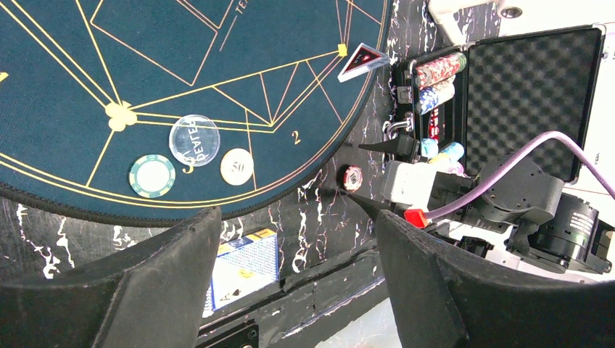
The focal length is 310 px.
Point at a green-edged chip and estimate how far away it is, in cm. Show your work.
Pixel: (152, 170)
Edge pixels: (151, 154), (151, 197)
Apparent span = 197 − 154 = 43 px
Actual span ≈ 3.9 cm
Distance from the camera = focal length × actual span ÷ apparent span = 310 × 3.9 ÷ 43 = 28.1 cm
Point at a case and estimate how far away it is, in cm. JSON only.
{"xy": [526, 80], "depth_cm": 59.7}
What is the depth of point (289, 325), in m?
0.463
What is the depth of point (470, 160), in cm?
71.5
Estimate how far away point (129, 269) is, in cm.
7.6
